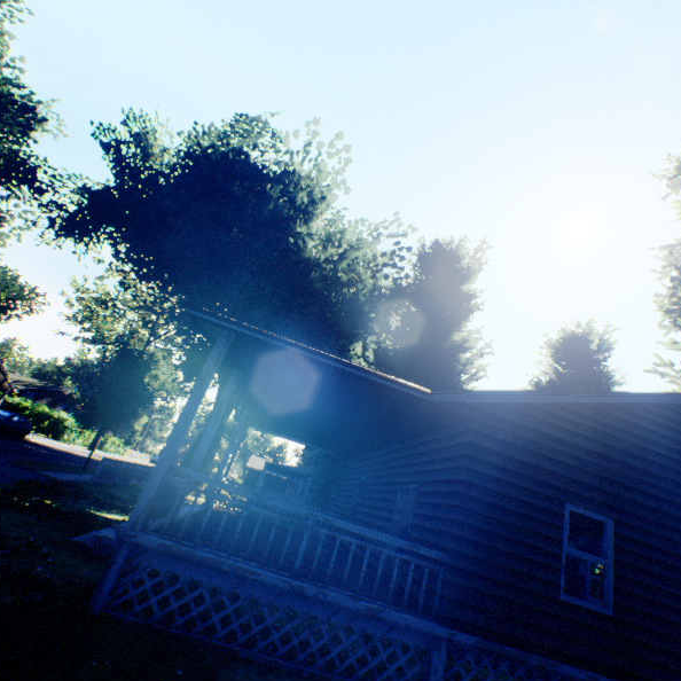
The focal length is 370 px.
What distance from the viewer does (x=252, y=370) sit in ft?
28.4

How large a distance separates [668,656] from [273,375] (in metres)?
8.93

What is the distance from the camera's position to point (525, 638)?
5.78 metres

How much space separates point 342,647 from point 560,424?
564cm

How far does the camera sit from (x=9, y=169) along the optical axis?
2654 cm

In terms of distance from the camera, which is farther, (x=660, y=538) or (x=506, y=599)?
(x=660, y=538)

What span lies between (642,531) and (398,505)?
4961mm

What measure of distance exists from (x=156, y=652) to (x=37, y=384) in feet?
215

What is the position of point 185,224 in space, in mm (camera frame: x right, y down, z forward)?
(-9926, -7440, 23956)

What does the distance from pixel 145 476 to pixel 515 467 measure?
24.0 metres

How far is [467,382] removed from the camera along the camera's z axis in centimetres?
2126

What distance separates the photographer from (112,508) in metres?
13.0

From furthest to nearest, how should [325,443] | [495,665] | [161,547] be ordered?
[325,443] → [495,665] → [161,547]

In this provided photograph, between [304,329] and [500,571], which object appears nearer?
[500,571]

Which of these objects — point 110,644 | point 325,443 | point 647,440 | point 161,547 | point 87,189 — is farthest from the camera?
point 87,189

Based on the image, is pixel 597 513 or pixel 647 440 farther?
pixel 647 440

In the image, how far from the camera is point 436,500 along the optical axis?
7.22m

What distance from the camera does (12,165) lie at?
2735 centimetres

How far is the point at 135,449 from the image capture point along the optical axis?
7279 centimetres

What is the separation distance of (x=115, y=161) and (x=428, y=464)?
31.7 meters

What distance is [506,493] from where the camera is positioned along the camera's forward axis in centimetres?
660

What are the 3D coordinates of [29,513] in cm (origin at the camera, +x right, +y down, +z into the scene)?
(-750, 417, 896)

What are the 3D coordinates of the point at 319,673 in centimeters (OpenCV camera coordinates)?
(-30, 479, 518)
